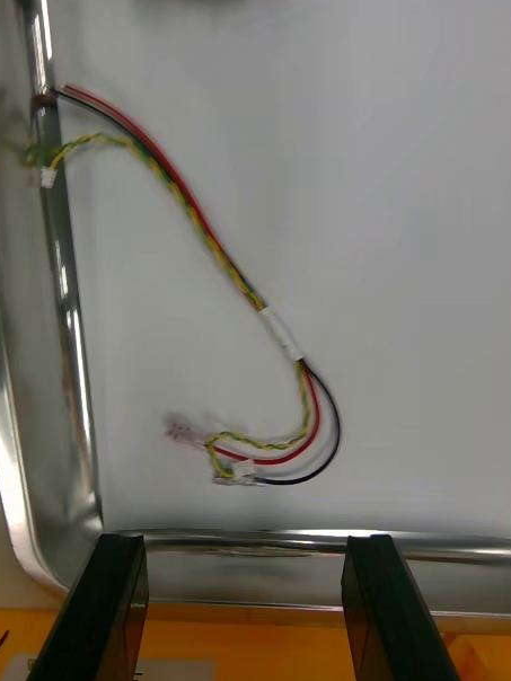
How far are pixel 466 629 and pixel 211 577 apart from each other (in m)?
0.108

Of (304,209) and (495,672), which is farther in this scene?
(495,672)

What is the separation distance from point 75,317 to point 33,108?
73mm

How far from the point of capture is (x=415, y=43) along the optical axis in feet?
0.455

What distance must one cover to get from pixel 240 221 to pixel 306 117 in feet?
0.132

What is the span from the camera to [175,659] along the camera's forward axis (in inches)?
7.98

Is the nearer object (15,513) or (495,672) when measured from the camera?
(15,513)

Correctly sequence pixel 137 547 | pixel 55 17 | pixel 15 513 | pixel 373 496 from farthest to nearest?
pixel 373 496 > pixel 15 513 > pixel 55 17 > pixel 137 547

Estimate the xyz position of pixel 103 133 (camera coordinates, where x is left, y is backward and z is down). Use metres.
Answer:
(0.052, -0.149, -0.071)

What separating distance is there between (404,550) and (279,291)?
0.129 m

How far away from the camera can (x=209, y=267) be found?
163 millimetres

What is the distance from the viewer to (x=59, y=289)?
16.4 centimetres

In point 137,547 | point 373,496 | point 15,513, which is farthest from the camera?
point 373,496

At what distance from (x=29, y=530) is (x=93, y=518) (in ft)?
0.097

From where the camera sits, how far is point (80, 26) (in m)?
0.138

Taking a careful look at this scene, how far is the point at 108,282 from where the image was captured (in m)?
0.166

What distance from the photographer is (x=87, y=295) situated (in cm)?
16.8

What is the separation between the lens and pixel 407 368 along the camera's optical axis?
0.574 feet

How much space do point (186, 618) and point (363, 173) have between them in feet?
0.639

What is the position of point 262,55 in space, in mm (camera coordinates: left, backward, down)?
(-2, -140, -92)

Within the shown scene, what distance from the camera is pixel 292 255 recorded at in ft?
0.530

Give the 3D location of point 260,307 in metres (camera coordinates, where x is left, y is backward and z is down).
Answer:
(-0.002, -0.167, -0.013)

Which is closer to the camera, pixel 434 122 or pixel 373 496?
pixel 434 122
